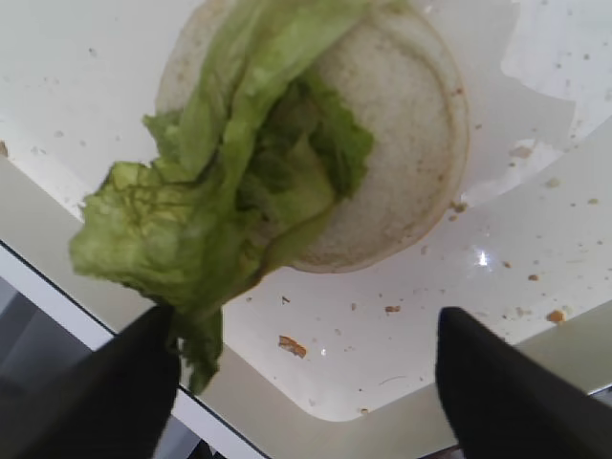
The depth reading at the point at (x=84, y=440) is 2.9 in.
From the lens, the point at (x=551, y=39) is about 4.9 in away.
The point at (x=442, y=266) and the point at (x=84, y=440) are 4.9 in apart.
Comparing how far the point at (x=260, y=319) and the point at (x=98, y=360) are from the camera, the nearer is the point at (x=98, y=360).
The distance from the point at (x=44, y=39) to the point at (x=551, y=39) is 6.2 in.
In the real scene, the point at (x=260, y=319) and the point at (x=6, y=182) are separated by 4.5 in, point to point.
